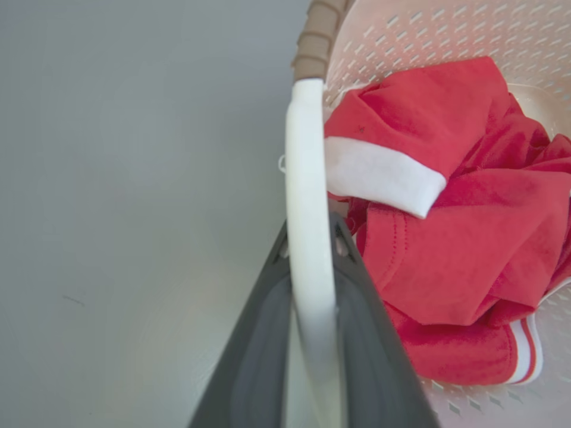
how much further back is the point at (x=104, y=400) compared to the point at (x=562, y=91)
A. 0.013 meters
B. 0.020 meters
C. 0.030 meters
D. 0.047 meters
D.
Where along the depth axis is the point at (x=38, y=270), counting from the camera?
A. 0.226 meters
B. 0.486 meters
A.
What depth does the camera see the point at (x=67, y=267) at?
A. 0.141 meters
B. 0.227 meters
B.
distance from camera to the point at (x=134, y=285)?
A. 0.059 meters
B. 0.459 meters
C. 0.232 meters
D. 0.117 meters
C.
the depth at the point at (x=498, y=414)?
A. 0.077 meters
B. 0.148 meters
B.
What distance separates the point at (x=498, y=414) from the point at (x=104, y=400)?
A. 0.131 meters
B. 0.592 meters
C. 0.278 meters
C.
What distance separates the point at (x=183, y=373) from the camera?
A. 0.425 meters
B. 0.242 meters
C. 0.137 meters
B.
What is the Euclidean distance between the point at (x=134, y=285) and the point at (x=562, y=91)?
A. 0.356 meters
B. 0.709 meters
C. 0.090 meters
D. 0.179 meters
A.
